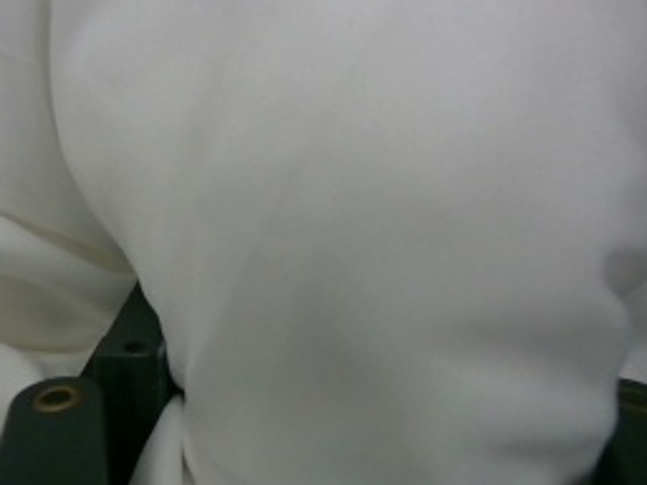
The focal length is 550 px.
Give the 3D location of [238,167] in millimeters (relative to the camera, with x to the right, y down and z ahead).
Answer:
(-10, -9, 64)

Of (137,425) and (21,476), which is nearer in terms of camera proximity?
(21,476)

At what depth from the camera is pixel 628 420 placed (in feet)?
0.24

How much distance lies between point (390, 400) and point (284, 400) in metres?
0.01

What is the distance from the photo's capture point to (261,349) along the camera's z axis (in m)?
0.07

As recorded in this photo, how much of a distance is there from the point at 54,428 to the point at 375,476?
0.131ft

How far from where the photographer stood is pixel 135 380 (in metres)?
0.08

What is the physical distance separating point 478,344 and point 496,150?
2.1 centimetres

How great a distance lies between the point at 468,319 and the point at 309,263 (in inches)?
0.73

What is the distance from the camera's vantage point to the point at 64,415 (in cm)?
6.7

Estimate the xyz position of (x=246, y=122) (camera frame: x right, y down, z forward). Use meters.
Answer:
(-0.009, -0.014, 0.064)

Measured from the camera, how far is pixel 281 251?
63 mm

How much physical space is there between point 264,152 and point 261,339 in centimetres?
2.2

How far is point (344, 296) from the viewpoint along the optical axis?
6.2 centimetres

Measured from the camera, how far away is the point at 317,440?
0.214 feet

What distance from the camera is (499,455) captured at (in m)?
0.06

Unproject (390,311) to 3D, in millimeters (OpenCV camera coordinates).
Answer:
(7, 8, 62)

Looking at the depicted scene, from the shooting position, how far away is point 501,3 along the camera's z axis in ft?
0.21
